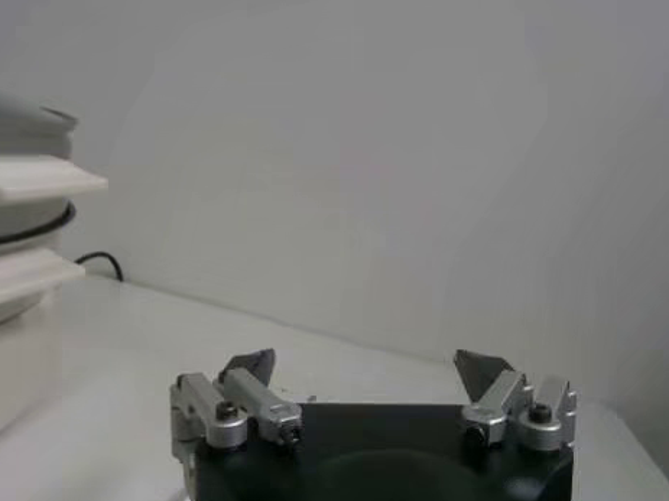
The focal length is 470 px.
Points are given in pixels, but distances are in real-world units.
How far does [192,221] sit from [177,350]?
0.17 meters

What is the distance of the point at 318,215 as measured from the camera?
1.840ft

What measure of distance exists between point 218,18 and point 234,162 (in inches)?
6.56

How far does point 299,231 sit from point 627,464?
41.5cm

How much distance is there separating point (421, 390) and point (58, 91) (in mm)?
586

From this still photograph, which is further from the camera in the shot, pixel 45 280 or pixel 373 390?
pixel 373 390

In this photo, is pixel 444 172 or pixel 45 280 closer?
pixel 45 280

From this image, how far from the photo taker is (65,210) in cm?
35.6

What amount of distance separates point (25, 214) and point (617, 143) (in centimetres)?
51.6

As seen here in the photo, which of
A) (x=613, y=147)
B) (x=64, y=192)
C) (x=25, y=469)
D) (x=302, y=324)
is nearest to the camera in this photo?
(x=64, y=192)

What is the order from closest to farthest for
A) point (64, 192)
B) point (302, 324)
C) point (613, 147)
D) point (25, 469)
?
point (64, 192) < point (25, 469) < point (613, 147) < point (302, 324)

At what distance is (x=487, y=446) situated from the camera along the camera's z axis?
14.5 centimetres

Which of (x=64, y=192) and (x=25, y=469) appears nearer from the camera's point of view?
(x=64, y=192)

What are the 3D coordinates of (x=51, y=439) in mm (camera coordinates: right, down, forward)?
(-206, 138, 347)

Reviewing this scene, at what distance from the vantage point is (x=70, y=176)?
0.939ft

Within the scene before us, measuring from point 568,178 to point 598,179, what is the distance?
0.03 metres

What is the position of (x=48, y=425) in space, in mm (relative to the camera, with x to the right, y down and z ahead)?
(-217, 132, 361)

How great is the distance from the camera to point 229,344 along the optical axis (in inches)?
20.95

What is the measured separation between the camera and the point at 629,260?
1.608 ft

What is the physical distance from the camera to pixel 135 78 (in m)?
0.59

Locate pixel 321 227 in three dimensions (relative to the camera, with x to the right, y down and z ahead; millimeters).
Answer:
(-15, -27, 563)

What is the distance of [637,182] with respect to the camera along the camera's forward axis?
0.47 metres

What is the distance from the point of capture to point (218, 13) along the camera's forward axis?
1.800 ft
